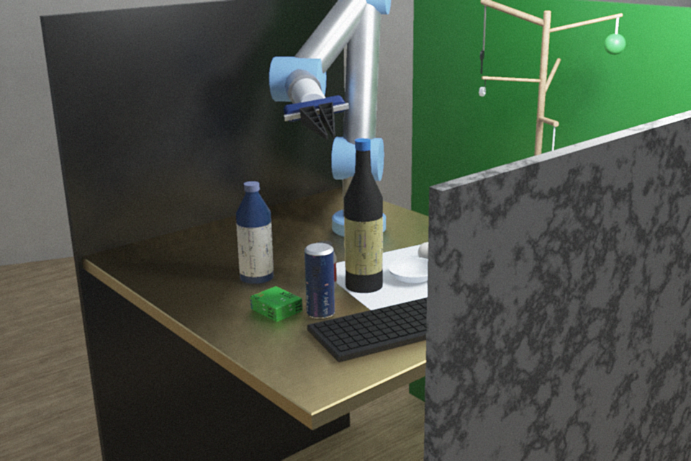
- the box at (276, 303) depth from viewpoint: 1.54 meters
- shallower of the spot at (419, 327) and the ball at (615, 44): the spot at (419, 327)
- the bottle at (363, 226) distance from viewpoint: 1.59 meters
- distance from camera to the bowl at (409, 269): 1.73 meters
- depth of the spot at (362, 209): 1.58 meters
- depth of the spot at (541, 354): 1.12 meters
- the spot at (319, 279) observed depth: 1.51 meters
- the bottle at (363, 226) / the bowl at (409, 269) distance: 0.19 meters
